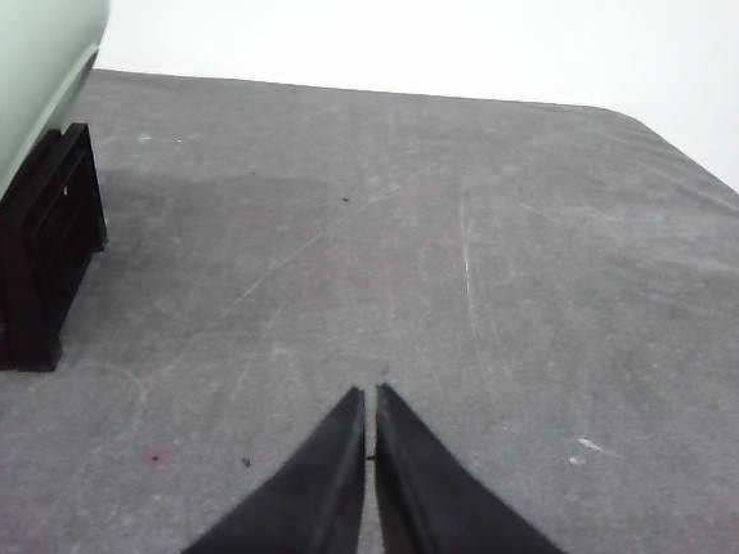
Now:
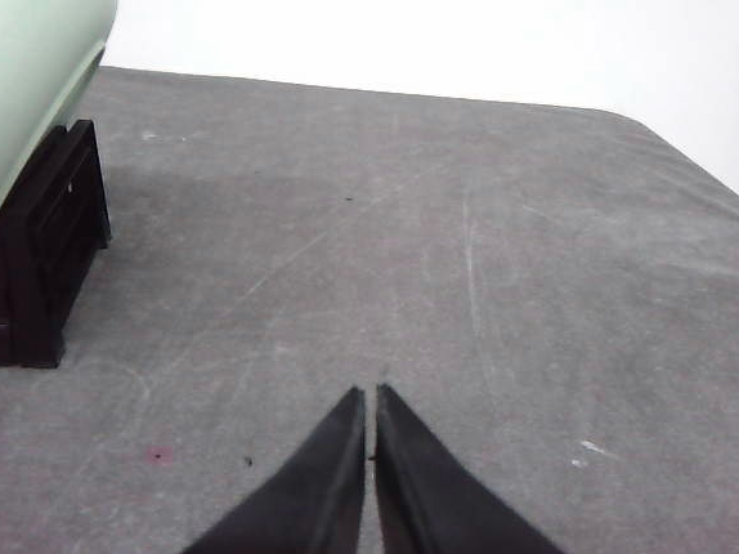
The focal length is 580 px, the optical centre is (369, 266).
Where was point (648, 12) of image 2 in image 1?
[643, 9]
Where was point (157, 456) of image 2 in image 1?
[155, 458]
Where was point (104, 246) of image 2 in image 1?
[101, 249]
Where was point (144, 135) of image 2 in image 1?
[140, 138]
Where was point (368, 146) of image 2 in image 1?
[365, 146]
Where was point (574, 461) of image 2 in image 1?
[572, 459]
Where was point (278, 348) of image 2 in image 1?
[276, 349]
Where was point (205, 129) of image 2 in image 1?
[201, 130]
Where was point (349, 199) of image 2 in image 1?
[346, 199]
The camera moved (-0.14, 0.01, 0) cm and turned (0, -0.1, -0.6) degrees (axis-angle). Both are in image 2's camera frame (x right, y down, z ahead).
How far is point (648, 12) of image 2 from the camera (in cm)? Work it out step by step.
In image 1: (643, 9)
Lens distortion: small
Without the rotation = (643, 9) rotated by (0, 0.1, 0.6) degrees = (647, 12)
Shift in x = 647 − 648 = -1 px, too small to triangulate
Depth ≈ 66.7 cm
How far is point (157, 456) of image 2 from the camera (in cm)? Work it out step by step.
In image 1: (155, 458)
Lens distortion: small
Without the rotation = (155, 458) rotated by (0, 0.1, 0.6) degrees = (154, 456)
Shift in x = 154 − 157 = -3 px, too small to triangulate
Depth ≈ 24.1 cm
